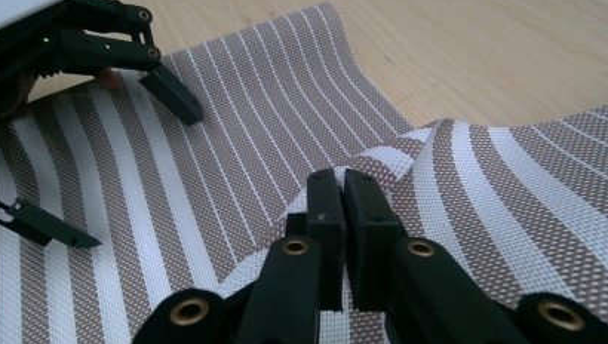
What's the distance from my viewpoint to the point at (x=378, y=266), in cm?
Around 7.5 cm
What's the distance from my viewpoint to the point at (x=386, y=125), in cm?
Around 22.4 cm
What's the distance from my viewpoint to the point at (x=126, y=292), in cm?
Around 16.5 cm
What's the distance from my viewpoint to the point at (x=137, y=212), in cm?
Around 19.0 cm
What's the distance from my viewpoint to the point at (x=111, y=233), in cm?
Around 18.3 cm
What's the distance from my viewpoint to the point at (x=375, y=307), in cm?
Around 7.7 cm
